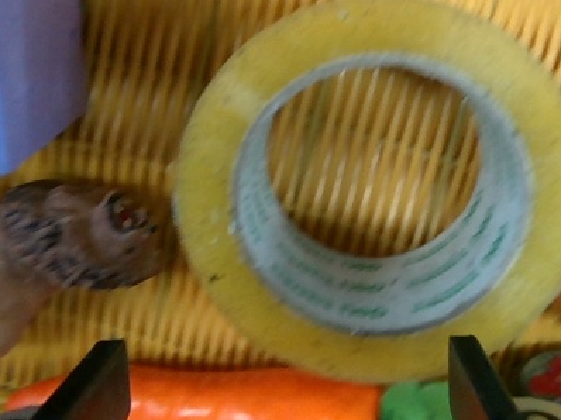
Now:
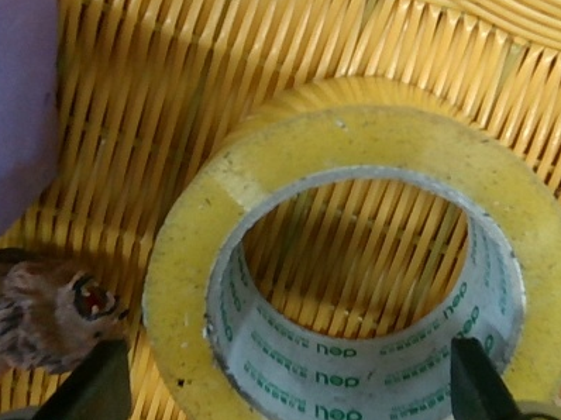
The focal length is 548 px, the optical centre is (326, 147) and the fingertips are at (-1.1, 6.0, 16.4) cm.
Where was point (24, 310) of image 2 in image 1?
[63, 227]
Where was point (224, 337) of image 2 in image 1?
[250, 236]
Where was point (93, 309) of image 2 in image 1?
[126, 223]
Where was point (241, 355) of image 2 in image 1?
[268, 257]
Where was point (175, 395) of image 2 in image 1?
[208, 293]
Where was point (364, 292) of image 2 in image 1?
[380, 213]
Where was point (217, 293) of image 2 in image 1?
[242, 192]
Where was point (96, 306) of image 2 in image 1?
[129, 220]
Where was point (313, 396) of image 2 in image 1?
[339, 299]
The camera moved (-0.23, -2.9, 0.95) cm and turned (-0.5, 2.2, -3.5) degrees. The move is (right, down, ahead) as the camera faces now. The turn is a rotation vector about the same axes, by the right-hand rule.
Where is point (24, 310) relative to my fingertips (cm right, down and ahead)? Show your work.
Same point in image 1: (63, 227)
Lens distortion: small
With the camera's turn undone = (63, 227) rotated by (0.5, -2.2, 3.5) degrees = (33, 207)
Parallax in y = 207 - 310 = -103 px
Pixels from centre = 207 - 147 = 60 px
Depth = (focal length × move down - pixels from centre × move ahead) / parallax = (548 × (-2.9) - 60 × 0.95) / (-103) = (-1589.2 - 57) / (-103) = -1646.2 / (-103) = 16.0 cm
Right of the camera = (x - centre x) × depth / focal length = (24 - 326) × 16.0 / 548 = -8.8 cm
Down from the camera = (y - centre y) × depth / focal length = (310 - 147) × 16.0 / 548 = 4.8 cm
From the fingertips = (right, down, depth) - fingertips = (-8.8, 4.8, 16.0) - (-1.1, 6.0, 16.4) = (-7.7, -1.2, -0.4) cm
Between the fingers? no
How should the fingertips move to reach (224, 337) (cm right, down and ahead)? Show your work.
Same point in image 1: (250, 236)
Lens distortion: small
With the camera's turn undone = (250, 236) rotated by (0.5, -2.2, 3.5) degrees = (223, 226)
Parallax in y = 226 - 337 = -111 px
Pixels from centre = 226 - 147 = 79 px
Depth = (focal length × move down - pixels from centre × move ahead) / parallax = (548 × (-2.9) - 79 × 0.95) / (-111) = (-1589.2 - 75.05) / (-111) = -1664.25 / (-111) = 15.0 cm
Right of the camera = (x - centre x) × depth / focal length = (224 - 326) × 15.0 / 548 = -2.8 cm
Down from the camera = (y - centre y) × depth / focal length = (337 - 147) × 15.0 / 548 = 5.2 cm
From the fingertips = (right, down, depth) - fingertips = (-2.8, 5.2, 15.0) - (-1.1, 6.0, 16.4) = (-1.7, -0.8, -1.4) cm
Between the fingers? yes
